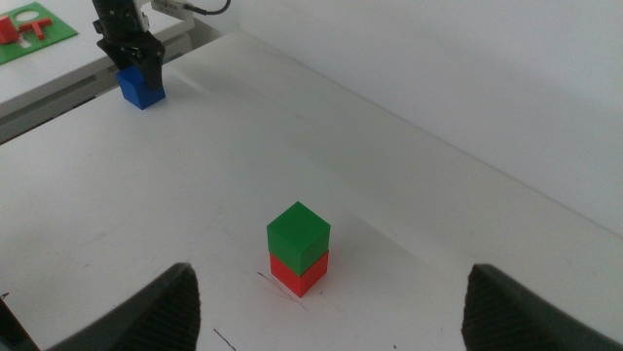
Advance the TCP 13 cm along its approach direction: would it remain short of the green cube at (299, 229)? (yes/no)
Yes
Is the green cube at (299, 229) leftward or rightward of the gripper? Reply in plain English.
Relative to the gripper, the green cube at (299, 229) is on the left.
